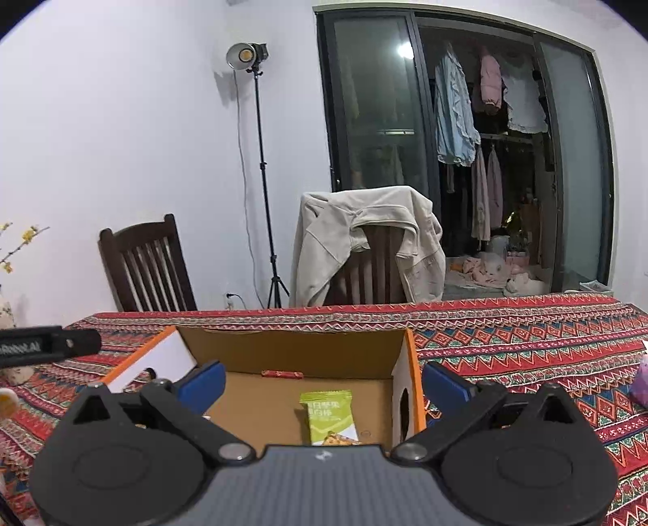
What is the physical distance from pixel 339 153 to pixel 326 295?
104.6 cm

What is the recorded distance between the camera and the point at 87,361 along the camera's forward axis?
0.429 meters

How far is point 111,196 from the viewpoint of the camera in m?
0.761

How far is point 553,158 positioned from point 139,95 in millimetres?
3773

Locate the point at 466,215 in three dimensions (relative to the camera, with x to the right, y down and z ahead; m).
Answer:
(1.532, -0.835, 2.944)

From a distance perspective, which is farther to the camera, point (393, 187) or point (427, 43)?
point (427, 43)

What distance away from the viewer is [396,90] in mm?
1613

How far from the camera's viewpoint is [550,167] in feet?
8.294

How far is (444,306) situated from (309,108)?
1.588 m

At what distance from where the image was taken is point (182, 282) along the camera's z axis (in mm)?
1111

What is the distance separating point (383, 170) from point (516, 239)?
2.387m

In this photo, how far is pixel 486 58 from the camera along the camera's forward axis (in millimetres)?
1670

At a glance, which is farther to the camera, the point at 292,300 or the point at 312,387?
the point at 292,300

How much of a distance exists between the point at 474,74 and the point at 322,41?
56.62 inches

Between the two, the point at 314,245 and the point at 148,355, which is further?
the point at 314,245

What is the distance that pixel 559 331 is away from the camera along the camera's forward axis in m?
0.394

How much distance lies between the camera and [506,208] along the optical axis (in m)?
2.951

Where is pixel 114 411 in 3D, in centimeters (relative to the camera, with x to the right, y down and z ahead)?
(-5.7, 3.2, 6.1)

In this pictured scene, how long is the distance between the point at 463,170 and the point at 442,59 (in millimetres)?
1229

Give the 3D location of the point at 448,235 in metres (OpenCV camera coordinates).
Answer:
(1.352, -0.619, 3.062)

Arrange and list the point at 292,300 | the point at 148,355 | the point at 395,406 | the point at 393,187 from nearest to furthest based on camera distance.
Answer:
the point at 395,406, the point at 148,355, the point at 393,187, the point at 292,300

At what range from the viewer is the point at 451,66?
1.798 m

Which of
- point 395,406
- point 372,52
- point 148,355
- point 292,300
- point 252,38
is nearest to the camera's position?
point 395,406
